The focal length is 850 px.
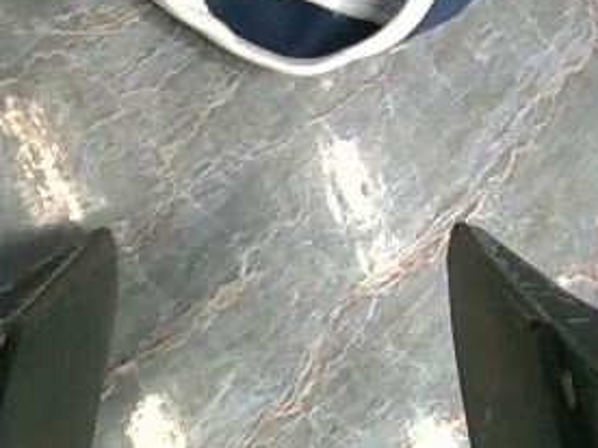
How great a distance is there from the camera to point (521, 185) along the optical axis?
216 millimetres

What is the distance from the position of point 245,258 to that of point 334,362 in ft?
0.107

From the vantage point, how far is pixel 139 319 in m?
0.159

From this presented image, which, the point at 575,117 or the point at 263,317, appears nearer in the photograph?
the point at 263,317

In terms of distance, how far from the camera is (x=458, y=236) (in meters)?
0.143

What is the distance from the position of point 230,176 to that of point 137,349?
0.123 ft

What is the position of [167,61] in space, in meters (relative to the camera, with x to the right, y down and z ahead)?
(-0.025, -0.031, 0.159)

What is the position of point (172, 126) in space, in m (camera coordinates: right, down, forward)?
(-0.024, -0.019, 0.160)

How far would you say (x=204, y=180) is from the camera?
0.541 feet

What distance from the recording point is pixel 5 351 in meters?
0.095

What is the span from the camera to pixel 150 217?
0.159 m

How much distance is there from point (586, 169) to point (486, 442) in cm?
12.7

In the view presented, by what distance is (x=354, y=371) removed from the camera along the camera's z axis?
0.189 metres

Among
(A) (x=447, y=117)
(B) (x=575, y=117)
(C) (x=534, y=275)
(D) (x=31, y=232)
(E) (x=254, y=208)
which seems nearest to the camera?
(C) (x=534, y=275)

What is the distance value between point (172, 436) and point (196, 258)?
0.034 meters

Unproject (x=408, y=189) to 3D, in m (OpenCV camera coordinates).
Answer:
(0.025, -0.008, 0.195)

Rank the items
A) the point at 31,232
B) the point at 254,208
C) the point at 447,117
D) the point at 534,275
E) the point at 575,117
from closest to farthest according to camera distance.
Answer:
the point at 534,275
the point at 31,232
the point at 254,208
the point at 447,117
the point at 575,117

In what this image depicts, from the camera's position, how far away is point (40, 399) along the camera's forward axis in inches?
4.22

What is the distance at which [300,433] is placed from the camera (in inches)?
7.17

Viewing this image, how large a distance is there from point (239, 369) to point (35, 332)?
72 millimetres

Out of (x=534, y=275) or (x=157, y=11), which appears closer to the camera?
(x=534, y=275)

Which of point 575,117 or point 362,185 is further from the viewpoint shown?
point 575,117
